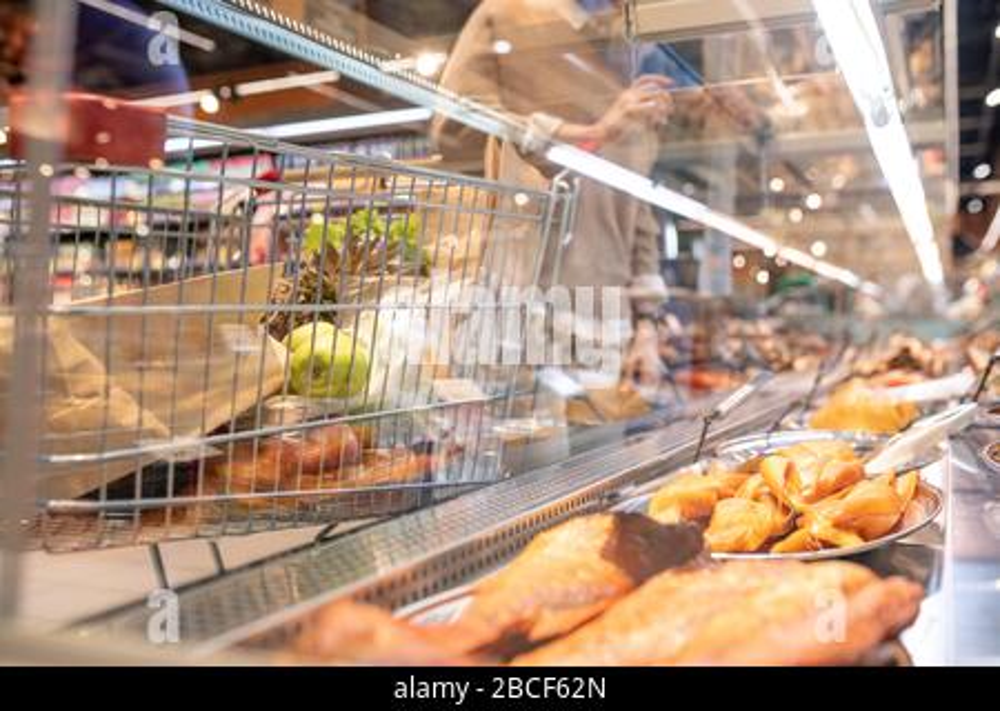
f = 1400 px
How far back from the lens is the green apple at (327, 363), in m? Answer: 1.34 m
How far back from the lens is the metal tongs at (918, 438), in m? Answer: 1.45 m
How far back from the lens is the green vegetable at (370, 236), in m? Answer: 1.40 m
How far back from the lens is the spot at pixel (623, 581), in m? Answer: 1.06 m
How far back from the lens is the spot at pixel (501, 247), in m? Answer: 1.60 m
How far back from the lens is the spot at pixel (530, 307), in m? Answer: 1.63 m
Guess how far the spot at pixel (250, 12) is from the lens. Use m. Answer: 1.45 m
